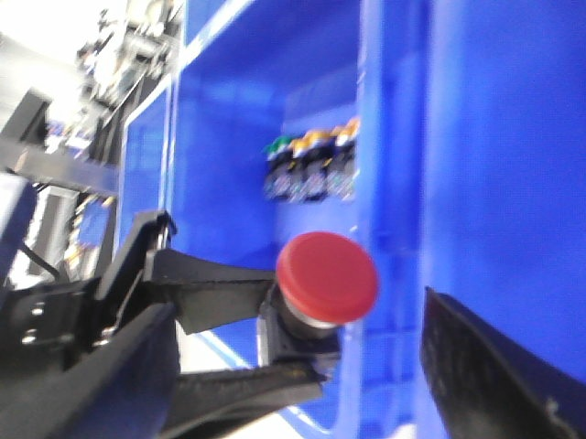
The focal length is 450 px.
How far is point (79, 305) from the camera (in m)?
0.165
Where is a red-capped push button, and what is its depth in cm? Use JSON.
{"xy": [326, 274], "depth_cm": 14.3}
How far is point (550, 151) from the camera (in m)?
0.194
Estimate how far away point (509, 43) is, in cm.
18.4
